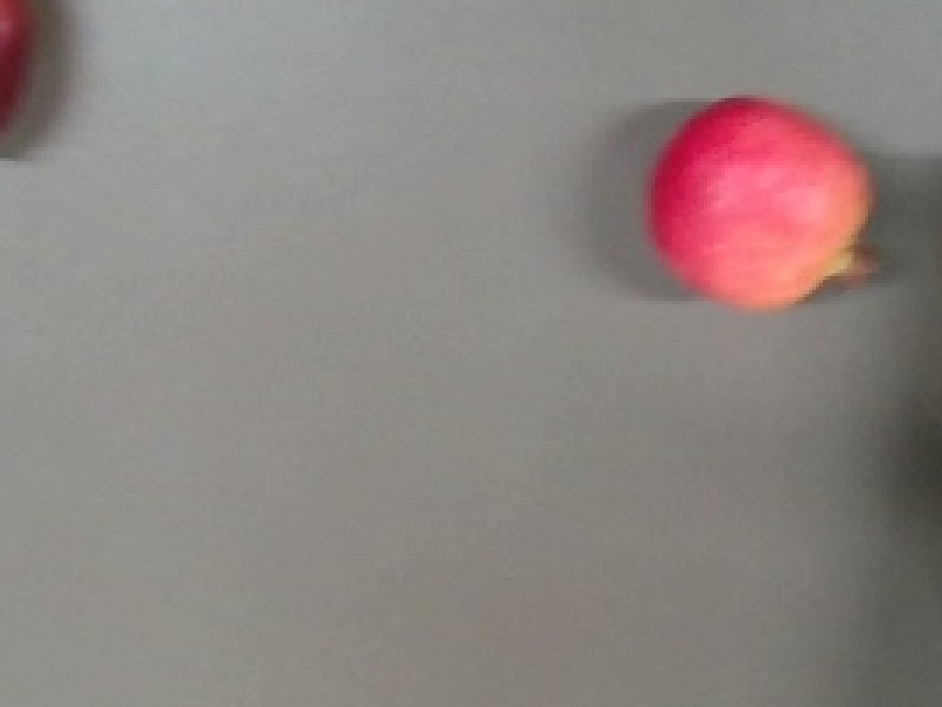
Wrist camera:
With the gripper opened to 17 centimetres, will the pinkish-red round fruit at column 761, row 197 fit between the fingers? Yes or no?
yes
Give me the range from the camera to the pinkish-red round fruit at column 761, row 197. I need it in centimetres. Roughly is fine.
around 47 centimetres
